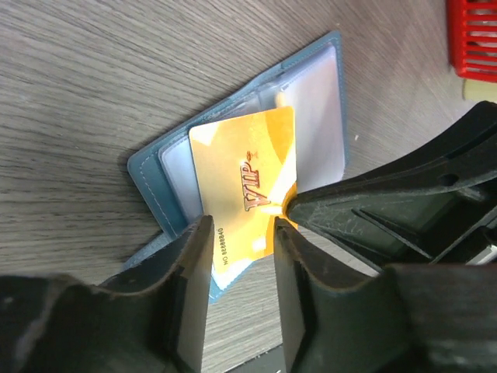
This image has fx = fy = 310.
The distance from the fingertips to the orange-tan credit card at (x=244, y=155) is 0.035 meters.
